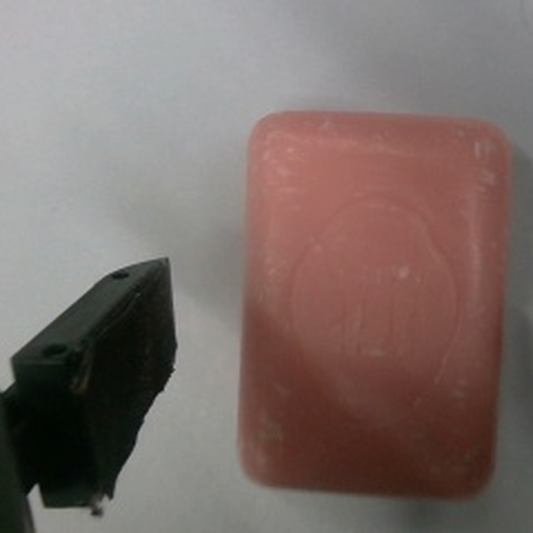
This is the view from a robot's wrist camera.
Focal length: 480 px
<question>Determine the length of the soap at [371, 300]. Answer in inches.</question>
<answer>Around 2.9in long.</answer>
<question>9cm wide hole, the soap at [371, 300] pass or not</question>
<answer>Yes.</answer>
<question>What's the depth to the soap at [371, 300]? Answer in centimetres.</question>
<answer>Maybe 9.1cm.</answer>
